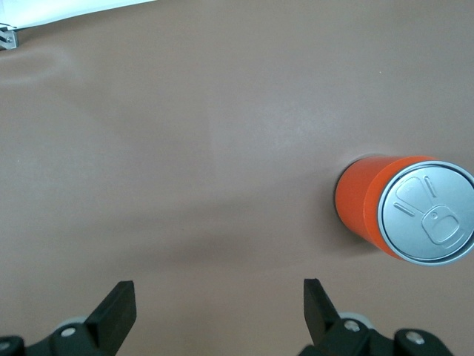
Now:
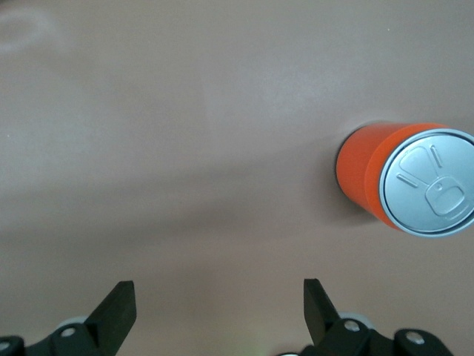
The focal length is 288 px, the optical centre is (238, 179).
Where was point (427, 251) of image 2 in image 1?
[427, 283]
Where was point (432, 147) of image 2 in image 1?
[425, 178]
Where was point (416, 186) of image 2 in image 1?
[413, 215]
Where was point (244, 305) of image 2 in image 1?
[243, 338]
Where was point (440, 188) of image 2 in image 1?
[435, 217]
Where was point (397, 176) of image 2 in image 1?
[394, 205]
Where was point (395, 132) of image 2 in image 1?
[391, 163]
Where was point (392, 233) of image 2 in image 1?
[391, 264]
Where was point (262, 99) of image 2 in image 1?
[264, 131]
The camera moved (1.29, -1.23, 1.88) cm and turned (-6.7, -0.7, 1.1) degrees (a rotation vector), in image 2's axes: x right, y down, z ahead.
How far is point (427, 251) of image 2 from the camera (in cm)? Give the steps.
In image 1: (427, 283)
Lens distortion: small
With the camera's turn undone = (427, 283) rotated by (6.7, 0.7, -1.1) degrees = (427, 243)
Shift in y = 243 - 251 = -8 px, too small to triangulate
Estimated depth ≈ 64.6 cm
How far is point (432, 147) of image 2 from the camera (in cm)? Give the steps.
In image 1: (425, 178)
Lens distortion: small
With the camera's turn undone = (425, 178) rotated by (6.7, 0.7, -1.1) degrees = (431, 140)
Shift in y = 140 - 147 = -7 px, too small to triangulate
Estimated depth ≈ 40.8 cm
